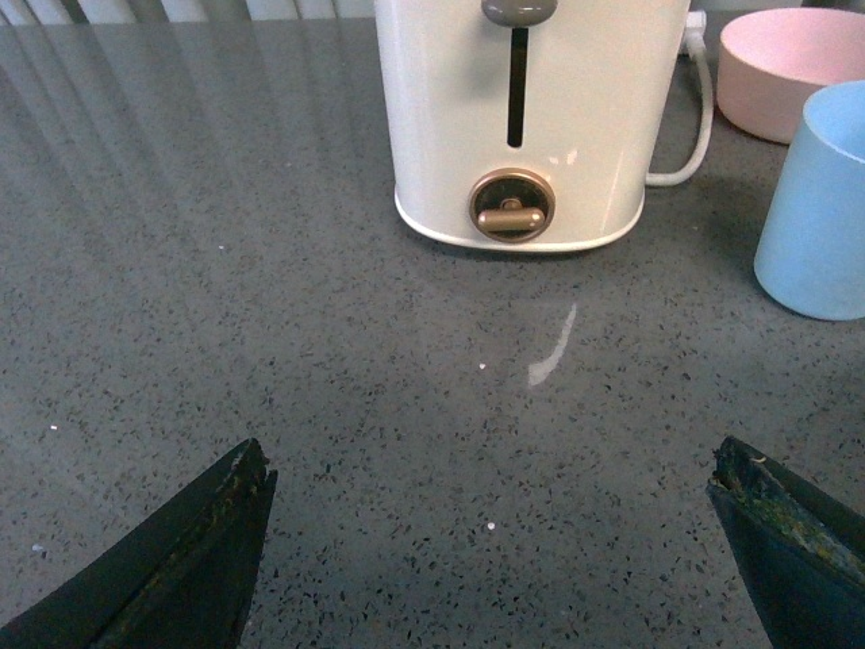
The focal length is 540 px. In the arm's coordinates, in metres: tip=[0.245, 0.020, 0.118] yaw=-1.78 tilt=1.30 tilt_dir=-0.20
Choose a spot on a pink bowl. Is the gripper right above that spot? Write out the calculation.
Pink bowl: at (781, 54)
Going straight down, the gripper lands at: (470, 618)
Offset right in the image: about 0.241 m
Offset up in the image: about 0.358 m
Image right, in the arm's axes = (cos(yaw), sin(yaw)) = (cos(-1.78), sin(-1.78)) = (-0.208, -0.978)
Image up, in the arm's axes = (-sin(yaw), cos(yaw)) = (0.978, -0.208)
Move = offset right * image right + offset up * image up = 0.241 * (-0.208, -0.978) + 0.358 * (0.978, -0.208) = (0.300, -0.310) m
New position = tip + move = (0.245, 0.020) + (0.300, -0.310) = (0.545, -0.290) m
Length of the move = sqrt(0.300^2 + (-0.310)^2) = 0.431 m
Lined up (within 0.02 m)? 0.431 >= 0.02, so no
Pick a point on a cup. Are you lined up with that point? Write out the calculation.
Cup: at (808, 264)
Going straight down, the gripper lands at: (470, 618)
Offset right in the image: about 0.153 m
Offset up in the image: about 0.129 m
Image right, in the arm's axes = (cos(yaw), sin(yaw)) = (cos(-1.78), sin(-1.78)) = (-0.208, -0.978)
Image up, in the arm's axes = (-sin(yaw), cos(yaw)) = (0.978, -0.208)
Move = offset right * image right + offset up * image up = 0.153 * (-0.208, -0.978) + 0.129 * (0.978, -0.208) = (0.094, -0.176) m
New position = tip + move = (0.245, 0.020) + (0.094, -0.176) = (0.339, -0.156) m
Length of the move = sqrt(0.094^2 + (-0.176)^2) = 0.200 m
Lined up (within 0.02 m)? 0.200 >= 0.02, so no
